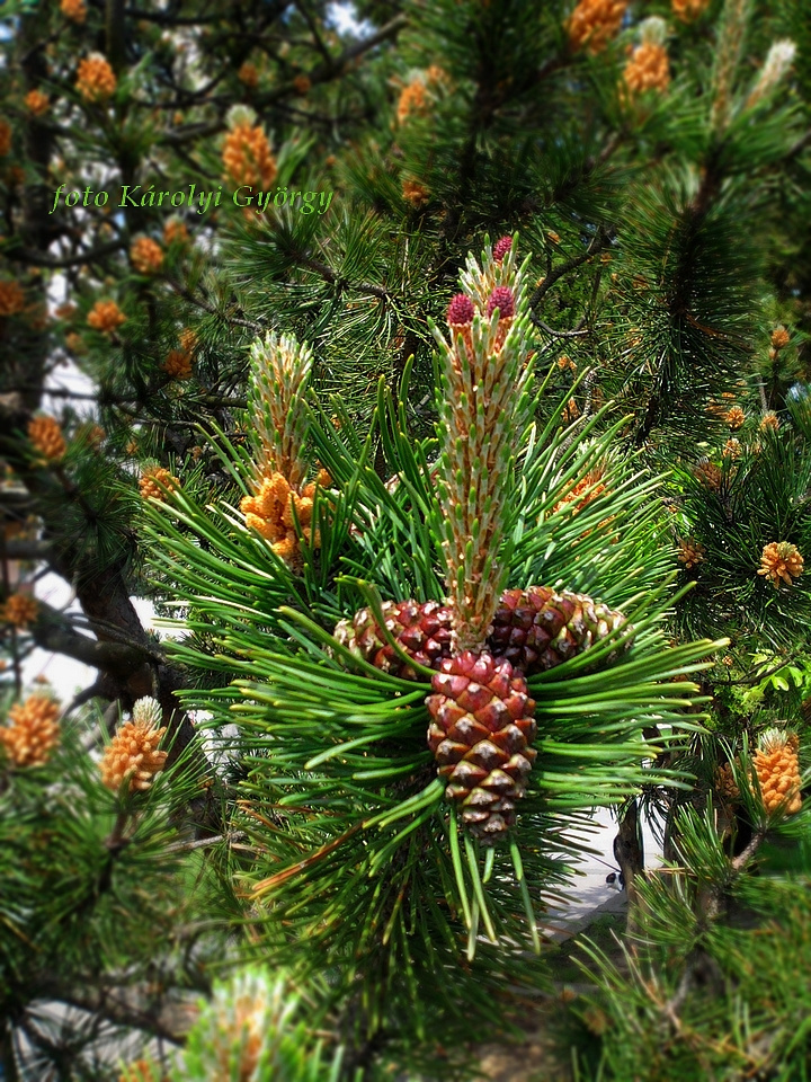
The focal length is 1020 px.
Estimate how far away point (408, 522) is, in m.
0.42
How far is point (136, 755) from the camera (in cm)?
35.9
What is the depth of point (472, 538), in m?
0.35
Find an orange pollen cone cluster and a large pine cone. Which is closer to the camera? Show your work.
Orange pollen cone cluster: pixel (283, 514), depth ~ 39.3 cm
Large pine cone: pixel (482, 738), depth ~ 33.9 cm
Depths: 33.9 < 39.3
Closer to the camera: large pine cone
